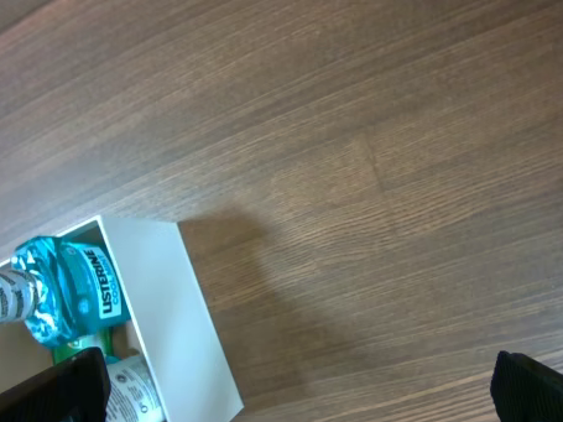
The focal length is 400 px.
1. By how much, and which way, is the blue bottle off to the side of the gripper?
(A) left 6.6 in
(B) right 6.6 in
A
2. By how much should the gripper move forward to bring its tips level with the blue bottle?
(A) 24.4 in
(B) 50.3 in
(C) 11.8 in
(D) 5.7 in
D
